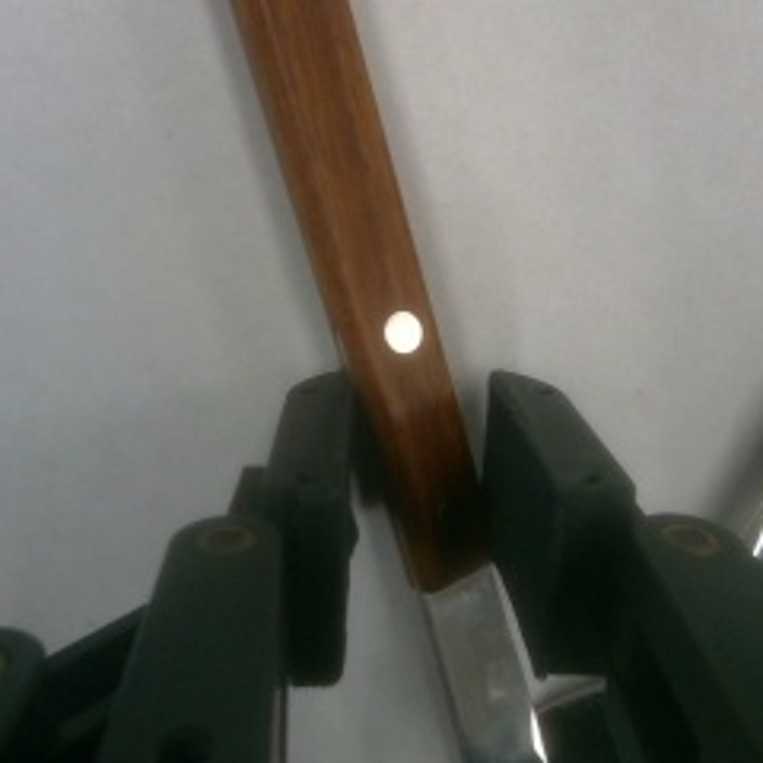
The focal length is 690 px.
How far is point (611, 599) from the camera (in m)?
0.068
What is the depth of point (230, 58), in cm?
10.4
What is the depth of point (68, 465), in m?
0.111
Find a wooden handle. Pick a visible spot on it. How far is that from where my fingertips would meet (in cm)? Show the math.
Where the fingertips would meet: at (413, 422), depth: about 11.2 cm
Wooden handle: at (300, 39), depth: about 7.9 cm
Ahead = object depth - fingertip depth = 7.9 - 11.2 = -3.3 cm
Right of the fingertips: about -1.5 cm
Down from the fingertips: about -4.6 cm
Straight-line distance = sqrt(ahead^2 + right^2 + down^2) = sqrt((-3.3)^2 + (-1.5)^2 + (-4.6)^2) = 5.9 cm
